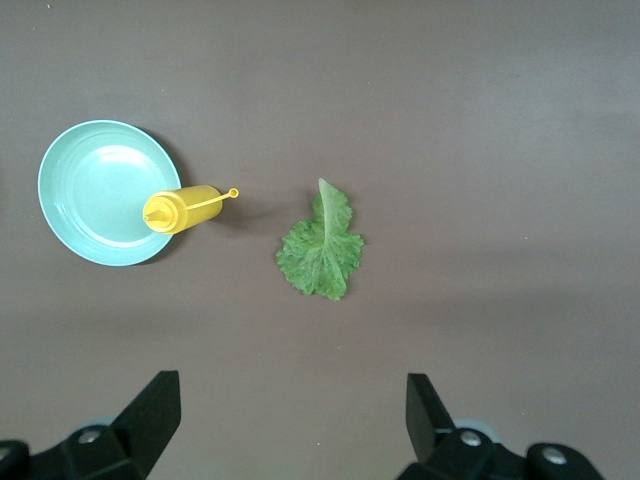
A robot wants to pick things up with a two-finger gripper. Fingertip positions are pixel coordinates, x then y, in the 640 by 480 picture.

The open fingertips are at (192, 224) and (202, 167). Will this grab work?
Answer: No

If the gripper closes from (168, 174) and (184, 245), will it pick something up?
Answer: Yes

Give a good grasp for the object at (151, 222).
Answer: [[175, 241], [186, 185]]

